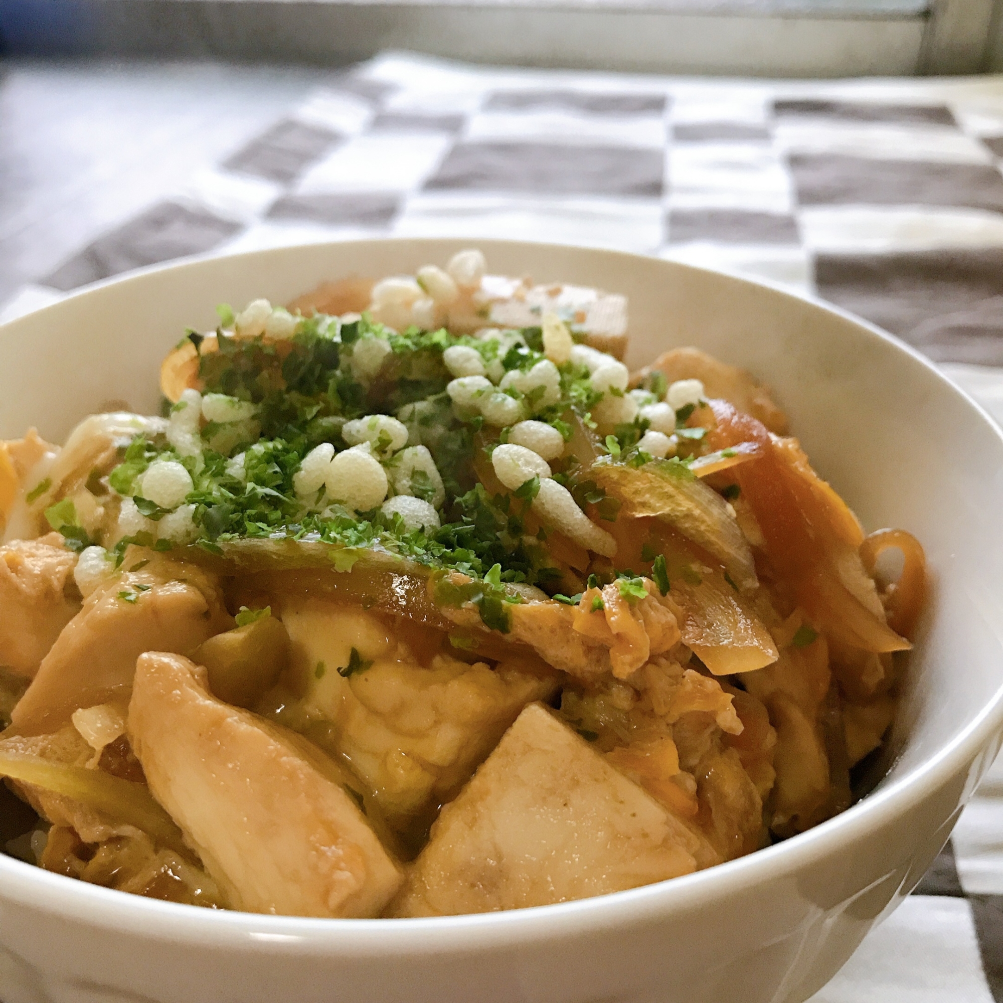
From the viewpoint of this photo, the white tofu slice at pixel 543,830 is 182 mm away.
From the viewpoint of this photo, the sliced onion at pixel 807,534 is 224 mm away.
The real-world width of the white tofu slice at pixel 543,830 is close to 30 mm.
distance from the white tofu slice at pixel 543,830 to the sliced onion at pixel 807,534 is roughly 66 mm
